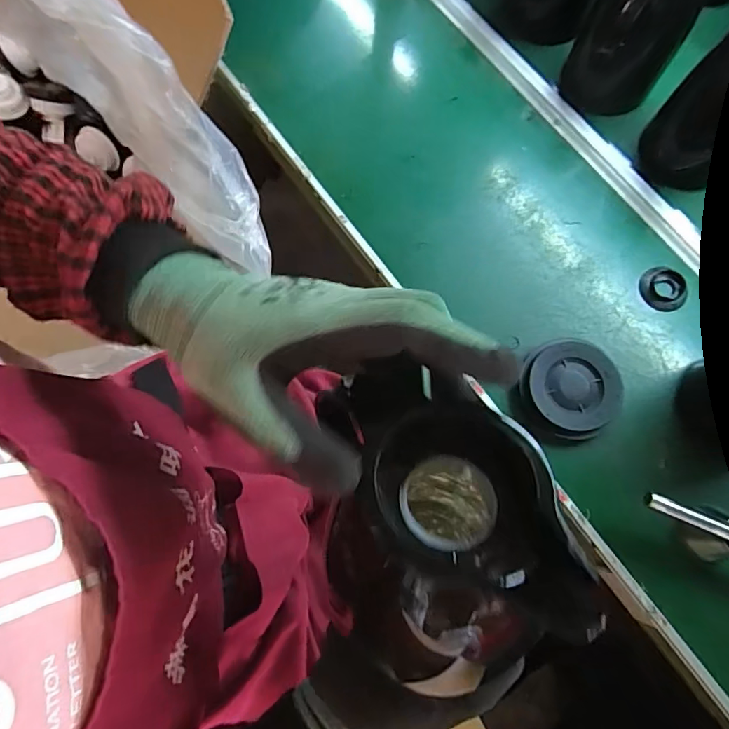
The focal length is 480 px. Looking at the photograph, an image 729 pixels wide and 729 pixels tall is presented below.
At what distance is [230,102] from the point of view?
91.5 centimetres

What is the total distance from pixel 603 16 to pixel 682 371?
449mm

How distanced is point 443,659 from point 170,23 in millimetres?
1002

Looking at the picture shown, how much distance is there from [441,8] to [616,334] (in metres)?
0.60

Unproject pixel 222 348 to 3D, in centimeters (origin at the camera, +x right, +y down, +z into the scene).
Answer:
(-6.4, -0.7, 21.5)

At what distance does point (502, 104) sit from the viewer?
0.74 meters

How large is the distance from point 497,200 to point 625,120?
0.25 meters

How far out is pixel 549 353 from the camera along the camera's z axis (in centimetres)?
59.0

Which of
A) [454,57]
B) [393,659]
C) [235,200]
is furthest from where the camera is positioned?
[454,57]

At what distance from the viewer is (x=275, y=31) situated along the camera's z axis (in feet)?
2.91

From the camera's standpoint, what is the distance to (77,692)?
0.19 m

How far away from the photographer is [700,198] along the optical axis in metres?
0.73

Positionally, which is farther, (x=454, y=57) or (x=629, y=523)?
(x=454, y=57)

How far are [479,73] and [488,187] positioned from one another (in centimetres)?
23.1

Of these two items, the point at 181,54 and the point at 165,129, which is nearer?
the point at 165,129

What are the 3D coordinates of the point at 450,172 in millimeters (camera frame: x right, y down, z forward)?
(123, -275, 688)

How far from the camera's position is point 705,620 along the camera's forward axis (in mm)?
538

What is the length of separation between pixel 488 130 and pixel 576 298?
293mm

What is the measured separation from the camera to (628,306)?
626 millimetres

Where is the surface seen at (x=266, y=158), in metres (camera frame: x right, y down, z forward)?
(-0.203, -0.426, 0.991)

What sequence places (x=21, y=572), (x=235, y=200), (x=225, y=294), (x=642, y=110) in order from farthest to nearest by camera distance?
1. (x=642, y=110)
2. (x=235, y=200)
3. (x=225, y=294)
4. (x=21, y=572)

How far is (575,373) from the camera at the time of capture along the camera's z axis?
58.3 cm

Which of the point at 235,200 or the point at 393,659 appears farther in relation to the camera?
the point at 235,200
